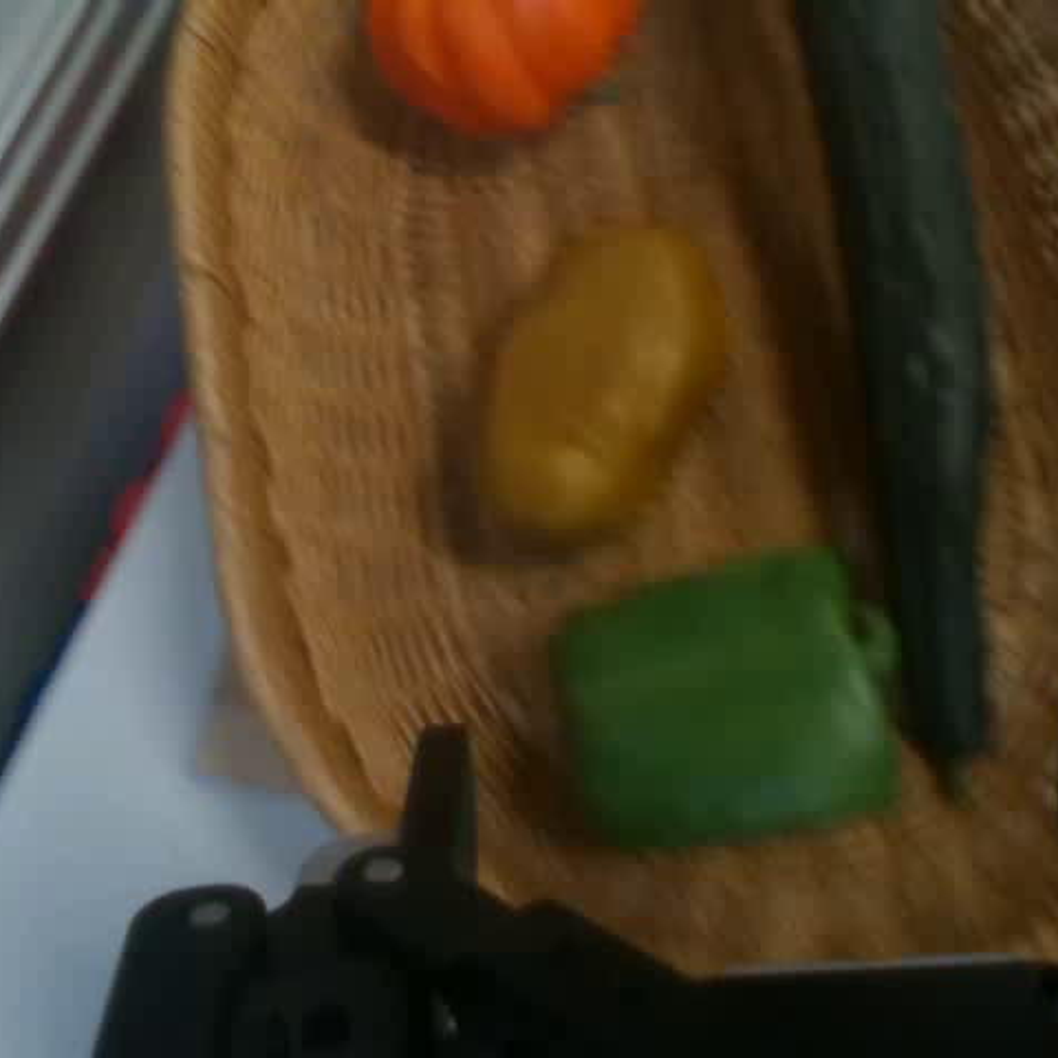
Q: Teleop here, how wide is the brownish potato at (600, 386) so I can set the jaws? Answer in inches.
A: approx. 2.1 inches
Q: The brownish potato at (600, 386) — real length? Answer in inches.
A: approx. 3.5 inches
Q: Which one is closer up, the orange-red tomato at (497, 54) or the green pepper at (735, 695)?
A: the green pepper
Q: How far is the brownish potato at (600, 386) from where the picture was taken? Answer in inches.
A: approx. 12.8 inches
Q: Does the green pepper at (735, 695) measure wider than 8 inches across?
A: nope
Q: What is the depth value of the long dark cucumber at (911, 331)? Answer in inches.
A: approx. 13.0 inches
